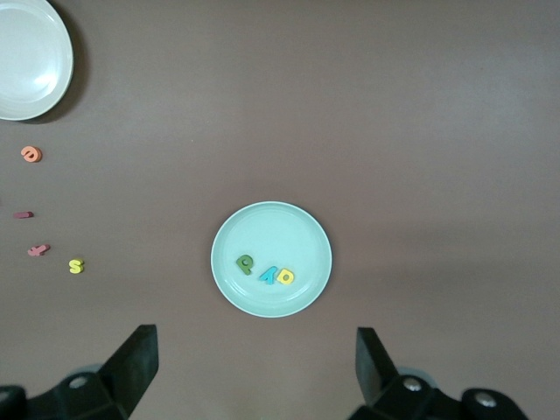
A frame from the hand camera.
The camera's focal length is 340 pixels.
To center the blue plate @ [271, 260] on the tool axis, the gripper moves 0.1 in to the left and 2.8 in down.
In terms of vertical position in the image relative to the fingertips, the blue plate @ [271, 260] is further up.
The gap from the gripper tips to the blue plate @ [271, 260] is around 16.3 in.
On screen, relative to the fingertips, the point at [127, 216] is higher.
